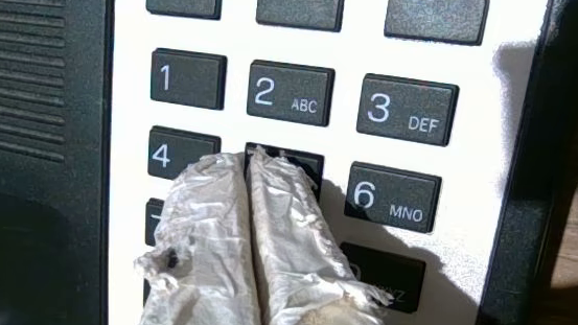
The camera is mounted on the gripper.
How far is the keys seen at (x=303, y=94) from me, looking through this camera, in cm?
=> 11.9 cm
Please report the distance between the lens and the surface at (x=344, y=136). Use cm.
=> 11.9 cm
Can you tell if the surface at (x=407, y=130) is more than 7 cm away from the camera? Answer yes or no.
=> yes
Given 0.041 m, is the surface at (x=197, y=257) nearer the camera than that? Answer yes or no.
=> no
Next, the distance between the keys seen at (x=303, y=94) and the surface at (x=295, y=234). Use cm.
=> 2.6 cm
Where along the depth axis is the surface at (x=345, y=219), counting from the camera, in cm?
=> 12.1 cm
